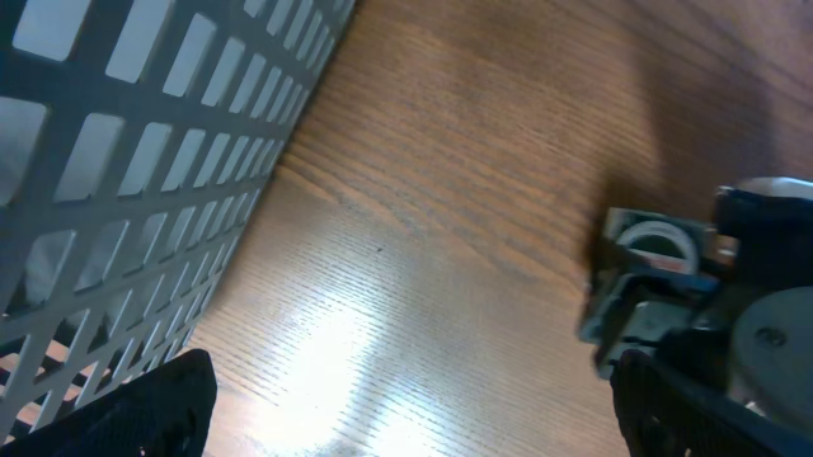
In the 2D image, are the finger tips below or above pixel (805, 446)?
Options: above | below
above
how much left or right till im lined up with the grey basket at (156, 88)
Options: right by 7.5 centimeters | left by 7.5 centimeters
left by 7.5 centimeters
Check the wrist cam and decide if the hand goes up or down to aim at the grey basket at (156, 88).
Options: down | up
up
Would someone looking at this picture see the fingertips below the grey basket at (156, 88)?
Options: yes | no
yes
